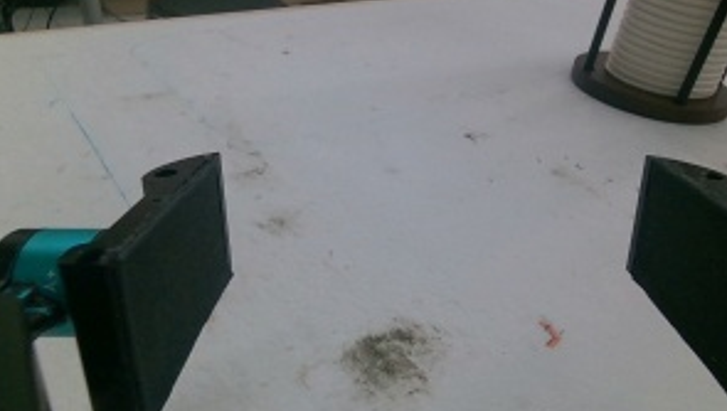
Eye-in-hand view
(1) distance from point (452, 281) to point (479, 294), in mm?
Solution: 10 mm
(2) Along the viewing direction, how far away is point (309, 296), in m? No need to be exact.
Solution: 0.18 m
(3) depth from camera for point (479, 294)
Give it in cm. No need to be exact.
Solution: 18 cm
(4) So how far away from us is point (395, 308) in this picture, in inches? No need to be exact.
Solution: 7 in
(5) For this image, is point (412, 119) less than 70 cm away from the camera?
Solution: Yes
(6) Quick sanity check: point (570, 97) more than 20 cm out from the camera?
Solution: Yes
